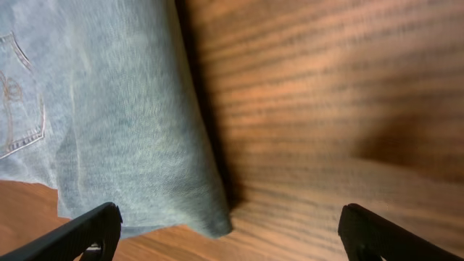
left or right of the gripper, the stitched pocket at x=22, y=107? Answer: left
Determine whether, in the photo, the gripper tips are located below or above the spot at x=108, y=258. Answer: above
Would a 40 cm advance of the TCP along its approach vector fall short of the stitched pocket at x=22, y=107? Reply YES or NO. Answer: NO
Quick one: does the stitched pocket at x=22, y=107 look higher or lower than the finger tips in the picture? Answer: higher
